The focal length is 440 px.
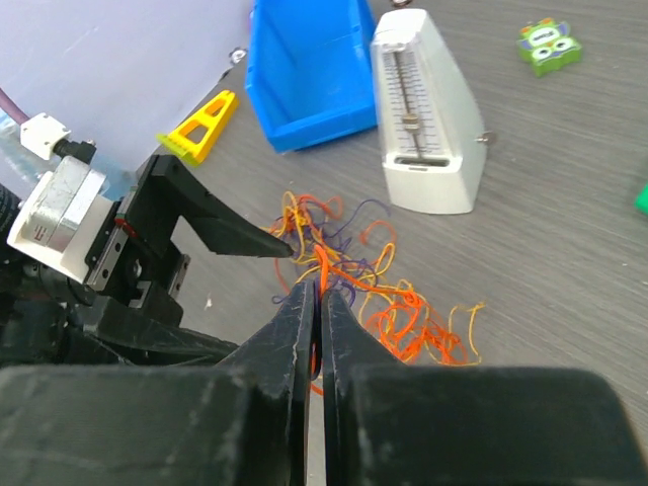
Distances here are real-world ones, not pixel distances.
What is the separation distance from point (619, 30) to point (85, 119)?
0.758 meters

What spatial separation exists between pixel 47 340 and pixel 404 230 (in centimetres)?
40.3

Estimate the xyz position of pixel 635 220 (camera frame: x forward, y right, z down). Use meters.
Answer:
(0.393, 0.283, -0.021)

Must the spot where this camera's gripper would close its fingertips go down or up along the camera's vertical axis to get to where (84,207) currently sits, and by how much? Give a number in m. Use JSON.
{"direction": "up", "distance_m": 0.037}

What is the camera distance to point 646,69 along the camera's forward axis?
457 mm

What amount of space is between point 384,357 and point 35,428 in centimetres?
6.4

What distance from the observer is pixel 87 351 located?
1.729 ft

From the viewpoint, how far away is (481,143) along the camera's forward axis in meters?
0.456

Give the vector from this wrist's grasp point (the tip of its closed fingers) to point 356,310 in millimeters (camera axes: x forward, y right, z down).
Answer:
(312, 37, 54)

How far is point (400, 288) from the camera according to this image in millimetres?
452

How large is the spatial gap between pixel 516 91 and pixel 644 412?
1.170 feet

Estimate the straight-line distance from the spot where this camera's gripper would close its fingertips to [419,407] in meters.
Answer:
0.117

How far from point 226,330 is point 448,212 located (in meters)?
0.286

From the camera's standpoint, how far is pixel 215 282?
55.4cm

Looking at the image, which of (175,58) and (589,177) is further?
(175,58)

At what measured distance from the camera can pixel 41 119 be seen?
24.8 cm

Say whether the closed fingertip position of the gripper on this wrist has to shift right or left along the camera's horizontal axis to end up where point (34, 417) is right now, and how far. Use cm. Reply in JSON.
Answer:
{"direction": "left", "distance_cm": 1.9}

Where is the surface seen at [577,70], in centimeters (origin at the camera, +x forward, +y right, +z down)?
(49.1, 28.8, -19.6)

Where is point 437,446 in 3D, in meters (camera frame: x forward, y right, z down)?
(0.031, 0.008, 0.014)

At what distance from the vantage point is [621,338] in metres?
0.355

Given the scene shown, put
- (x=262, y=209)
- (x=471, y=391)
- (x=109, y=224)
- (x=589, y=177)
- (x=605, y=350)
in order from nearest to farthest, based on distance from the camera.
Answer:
(x=471, y=391) → (x=109, y=224) → (x=605, y=350) → (x=589, y=177) → (x=262, y=209)

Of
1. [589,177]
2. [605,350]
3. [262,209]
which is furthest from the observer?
[262,209]

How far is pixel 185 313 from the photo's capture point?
0.550 meters

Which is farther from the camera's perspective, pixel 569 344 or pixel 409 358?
pixel 409 358

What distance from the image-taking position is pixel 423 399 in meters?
0.033

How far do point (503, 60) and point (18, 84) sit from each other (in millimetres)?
670

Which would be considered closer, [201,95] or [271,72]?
[271,72]
